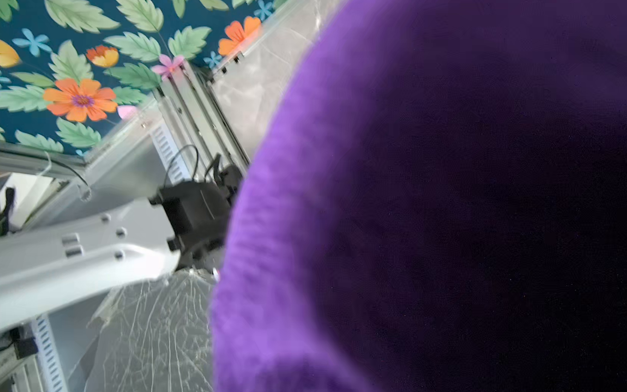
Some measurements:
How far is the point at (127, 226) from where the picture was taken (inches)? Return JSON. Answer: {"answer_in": 9.3}
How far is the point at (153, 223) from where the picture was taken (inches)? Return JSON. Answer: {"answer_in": 9.8}
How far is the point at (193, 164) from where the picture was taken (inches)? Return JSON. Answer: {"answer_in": 18.1}
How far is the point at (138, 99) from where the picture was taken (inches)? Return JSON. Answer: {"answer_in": 20.0}
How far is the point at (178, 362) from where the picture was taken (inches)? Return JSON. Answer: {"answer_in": 16.8}
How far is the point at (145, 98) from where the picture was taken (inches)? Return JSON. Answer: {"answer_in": 20.1}
